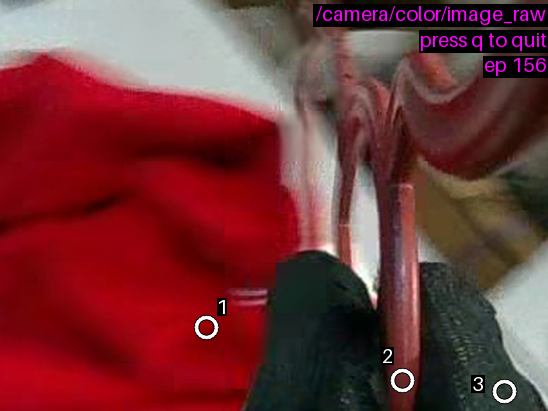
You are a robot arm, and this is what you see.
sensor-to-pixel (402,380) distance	2.6 inches
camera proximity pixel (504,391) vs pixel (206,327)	Pixel (504,391)
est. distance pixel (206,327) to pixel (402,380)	8.6 inches
